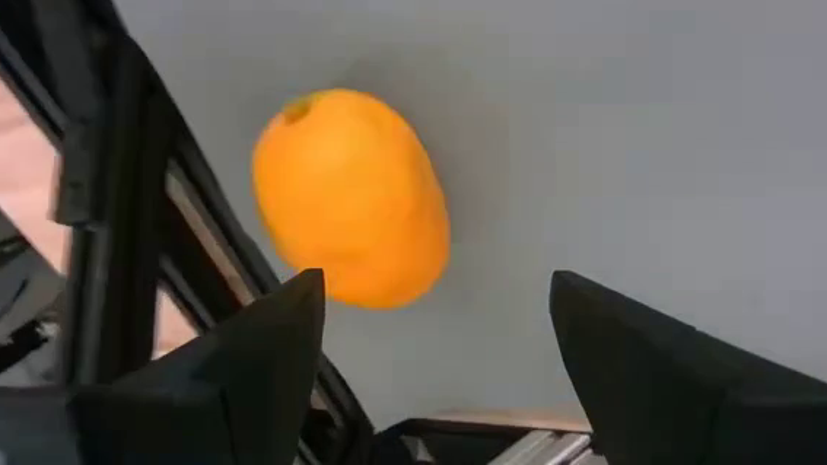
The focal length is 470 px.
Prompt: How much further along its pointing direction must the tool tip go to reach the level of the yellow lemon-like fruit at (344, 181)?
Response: approx. 2.7 centimetres

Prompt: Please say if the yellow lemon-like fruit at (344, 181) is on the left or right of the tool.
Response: left

